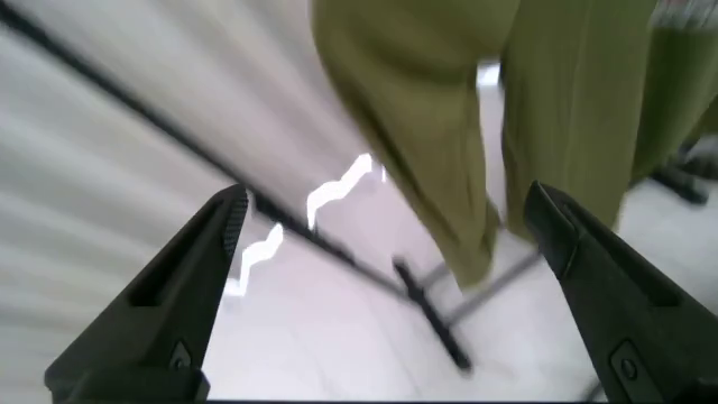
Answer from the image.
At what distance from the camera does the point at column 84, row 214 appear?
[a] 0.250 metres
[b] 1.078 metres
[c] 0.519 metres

[b] 1.078 metres

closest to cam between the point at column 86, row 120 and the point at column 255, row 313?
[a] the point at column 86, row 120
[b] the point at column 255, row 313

[a] the point at column 86, row 120

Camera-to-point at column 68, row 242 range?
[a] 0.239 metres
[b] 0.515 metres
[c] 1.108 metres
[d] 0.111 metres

[c] 1.108 metres

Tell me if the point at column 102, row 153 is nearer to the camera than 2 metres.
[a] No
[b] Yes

[b] Yes

